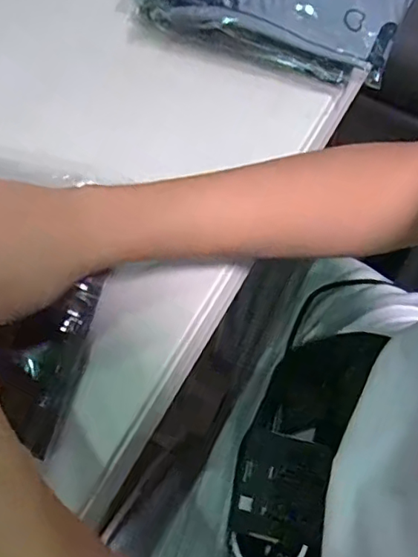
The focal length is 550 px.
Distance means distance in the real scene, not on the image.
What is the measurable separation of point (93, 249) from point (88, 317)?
7.7 centimetres

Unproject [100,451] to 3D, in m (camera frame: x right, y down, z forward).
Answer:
(-0.070, 0.115, 0.370)

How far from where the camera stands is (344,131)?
1068mm

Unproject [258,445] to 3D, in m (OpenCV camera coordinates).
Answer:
(0.041, 0.136, 0.447)

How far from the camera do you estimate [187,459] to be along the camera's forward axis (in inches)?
22.36

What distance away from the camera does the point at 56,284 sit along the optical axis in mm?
332

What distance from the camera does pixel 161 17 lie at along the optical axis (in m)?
0.474

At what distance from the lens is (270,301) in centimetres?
59.9

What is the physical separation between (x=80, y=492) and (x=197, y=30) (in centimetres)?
37.0

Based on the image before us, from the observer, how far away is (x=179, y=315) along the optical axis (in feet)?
1.366

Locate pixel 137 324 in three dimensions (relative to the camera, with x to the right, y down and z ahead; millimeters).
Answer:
(-51, 34, 408)

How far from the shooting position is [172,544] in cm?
50.3

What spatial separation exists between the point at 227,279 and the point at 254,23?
0.688 feet

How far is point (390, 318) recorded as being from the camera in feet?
1.857

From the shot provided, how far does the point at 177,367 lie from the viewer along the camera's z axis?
0.408 metres
